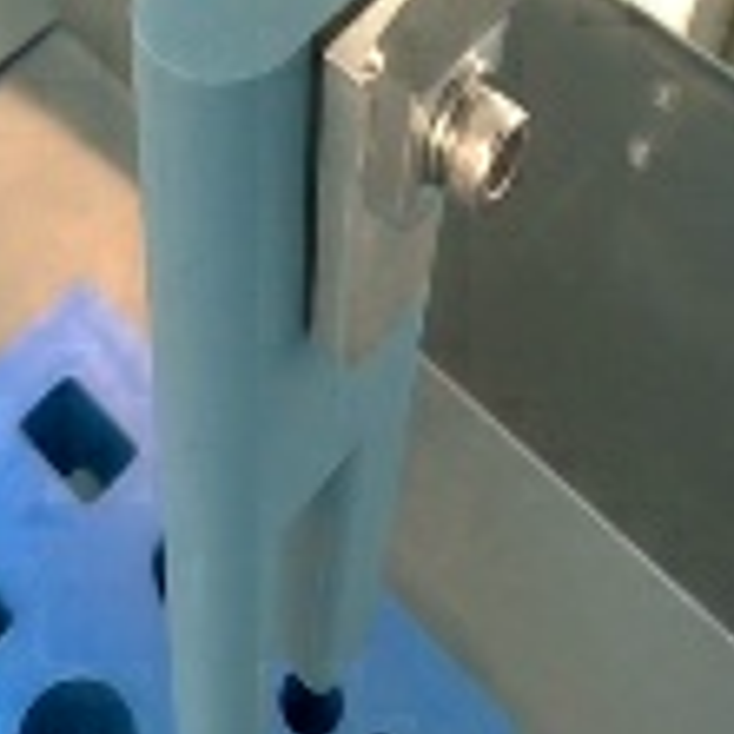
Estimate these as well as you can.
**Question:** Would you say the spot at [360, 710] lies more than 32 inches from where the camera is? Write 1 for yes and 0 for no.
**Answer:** 0

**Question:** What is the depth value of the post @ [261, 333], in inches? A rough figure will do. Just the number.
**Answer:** 5

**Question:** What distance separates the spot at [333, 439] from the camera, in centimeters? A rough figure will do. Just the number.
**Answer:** 17

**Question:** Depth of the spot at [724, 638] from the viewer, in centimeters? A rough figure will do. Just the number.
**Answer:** 45

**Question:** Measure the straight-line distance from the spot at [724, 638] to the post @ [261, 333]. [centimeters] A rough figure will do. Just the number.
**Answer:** 37

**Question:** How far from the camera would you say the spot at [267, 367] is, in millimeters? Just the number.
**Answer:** 141

